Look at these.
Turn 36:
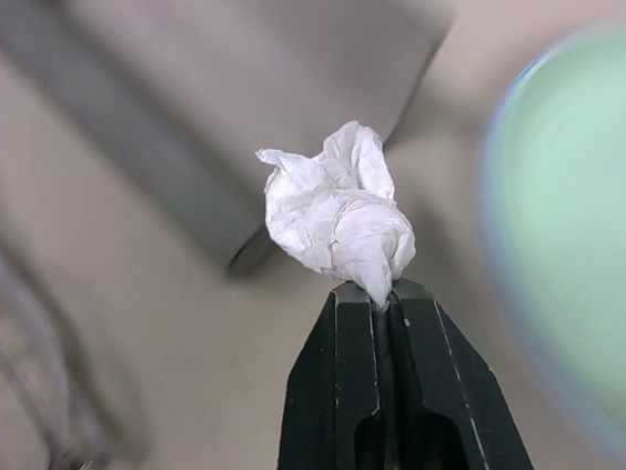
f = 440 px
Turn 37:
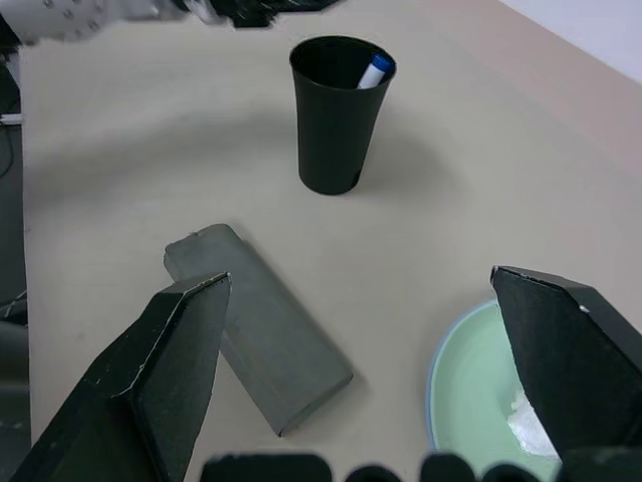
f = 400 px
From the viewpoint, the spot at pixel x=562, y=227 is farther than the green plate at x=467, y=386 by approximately 107 millimeters.
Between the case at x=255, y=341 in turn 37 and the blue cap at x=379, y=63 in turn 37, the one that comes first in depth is the case.
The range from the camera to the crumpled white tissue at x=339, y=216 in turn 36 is 102 millimeters.
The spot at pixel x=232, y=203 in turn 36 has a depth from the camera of 146 millimeters.
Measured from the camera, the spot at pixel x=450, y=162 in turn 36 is 183 millimeters away.
